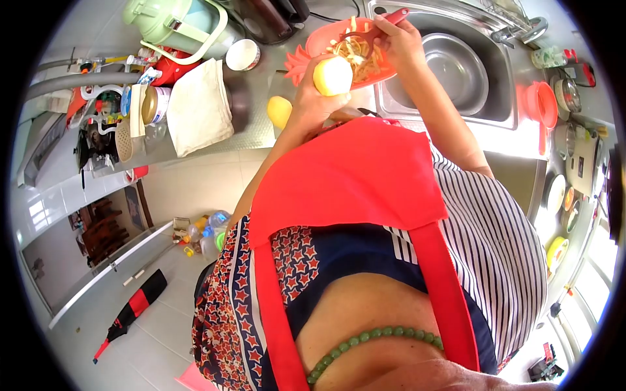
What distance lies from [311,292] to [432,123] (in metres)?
0.307

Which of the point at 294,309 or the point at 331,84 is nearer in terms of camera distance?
the point at 294,309

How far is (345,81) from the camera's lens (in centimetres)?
26.7

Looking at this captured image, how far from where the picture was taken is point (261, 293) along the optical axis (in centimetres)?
15.4

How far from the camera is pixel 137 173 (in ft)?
5.031

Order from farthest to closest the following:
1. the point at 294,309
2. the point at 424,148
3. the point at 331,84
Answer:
the point at 331,84 → the point at 424,148 → the point at 294,309

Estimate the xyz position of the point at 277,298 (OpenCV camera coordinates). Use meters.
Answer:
(-0.033, 0.084, 0.145)

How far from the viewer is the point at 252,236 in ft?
0.661

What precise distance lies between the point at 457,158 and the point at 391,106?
0.293 metres

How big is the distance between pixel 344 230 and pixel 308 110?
0.190 m

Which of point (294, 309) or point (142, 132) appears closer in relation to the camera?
point (294, 309)

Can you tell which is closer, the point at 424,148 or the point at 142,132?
the point at 424,148

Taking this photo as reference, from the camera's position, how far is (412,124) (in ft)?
1.646

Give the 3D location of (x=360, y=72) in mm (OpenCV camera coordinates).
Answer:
(113, -322, 451)

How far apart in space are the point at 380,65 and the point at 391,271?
52.7cm

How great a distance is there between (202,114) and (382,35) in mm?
482

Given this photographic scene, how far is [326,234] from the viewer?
164 millimetres

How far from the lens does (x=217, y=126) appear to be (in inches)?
18.52

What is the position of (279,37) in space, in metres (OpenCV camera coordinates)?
(-0.113, -0.455, 0.439)

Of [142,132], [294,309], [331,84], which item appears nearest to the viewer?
[294,309]

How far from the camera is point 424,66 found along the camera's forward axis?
23.3 centimetres

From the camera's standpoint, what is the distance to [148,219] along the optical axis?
6.759 ft

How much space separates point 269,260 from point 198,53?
48.1 centimetres
